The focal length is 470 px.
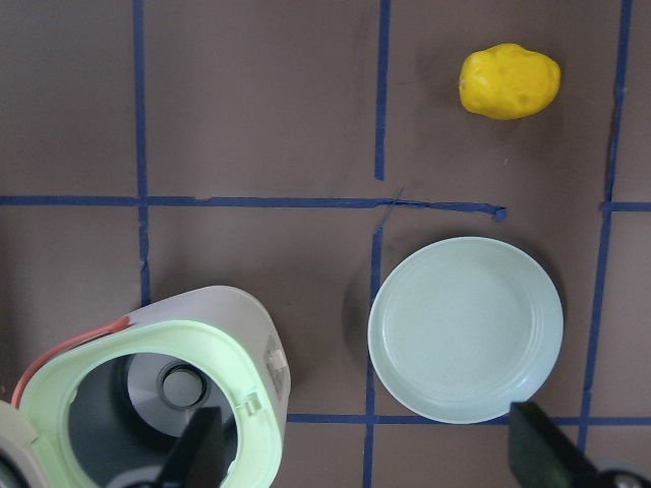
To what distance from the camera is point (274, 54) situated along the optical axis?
1.523ft

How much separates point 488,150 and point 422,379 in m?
0.249

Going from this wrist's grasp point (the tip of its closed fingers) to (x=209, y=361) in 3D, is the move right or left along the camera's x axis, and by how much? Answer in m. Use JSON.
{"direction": "left", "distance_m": 0.097}

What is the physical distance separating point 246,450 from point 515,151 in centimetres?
37.3

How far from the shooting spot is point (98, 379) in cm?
40.5

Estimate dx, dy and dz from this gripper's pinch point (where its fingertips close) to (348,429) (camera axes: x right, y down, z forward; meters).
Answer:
(0.008, 0.150, 0.363)

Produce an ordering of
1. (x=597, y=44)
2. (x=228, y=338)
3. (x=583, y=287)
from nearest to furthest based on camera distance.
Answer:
1. (x=228, y=338)
2. (x=597, y=44)
3. (x=583, y=287)

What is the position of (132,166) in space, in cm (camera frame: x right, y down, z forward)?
(-20.4, -7.7, 48.2)

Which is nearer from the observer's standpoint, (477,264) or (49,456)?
(49,456)

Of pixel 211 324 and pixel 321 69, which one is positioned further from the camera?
pixel 321 69

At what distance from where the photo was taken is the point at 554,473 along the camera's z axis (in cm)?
11.7

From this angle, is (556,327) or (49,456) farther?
(556,327)

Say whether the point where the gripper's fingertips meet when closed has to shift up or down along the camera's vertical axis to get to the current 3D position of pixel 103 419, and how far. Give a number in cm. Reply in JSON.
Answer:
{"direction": "down", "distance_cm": 9.9}

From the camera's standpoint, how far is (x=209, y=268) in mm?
498

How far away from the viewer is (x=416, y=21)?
18.03 inches

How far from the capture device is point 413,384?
500 millimetres

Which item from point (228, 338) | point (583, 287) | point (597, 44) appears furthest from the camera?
point (583, 287)

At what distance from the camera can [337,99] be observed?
1.542 ft

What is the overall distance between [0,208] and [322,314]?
35.7 cm

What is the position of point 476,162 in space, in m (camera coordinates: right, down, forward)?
(0.147, -0.080, 0.478)

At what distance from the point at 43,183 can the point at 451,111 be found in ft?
1.394

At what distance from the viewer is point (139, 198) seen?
48.8cm

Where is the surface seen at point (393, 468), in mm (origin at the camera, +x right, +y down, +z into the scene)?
(69, 257, 529)

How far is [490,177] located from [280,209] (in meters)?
0.219

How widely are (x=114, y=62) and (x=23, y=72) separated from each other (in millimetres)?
93

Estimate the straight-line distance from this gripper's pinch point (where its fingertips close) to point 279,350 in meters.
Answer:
0.281

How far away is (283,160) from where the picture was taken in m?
0.480
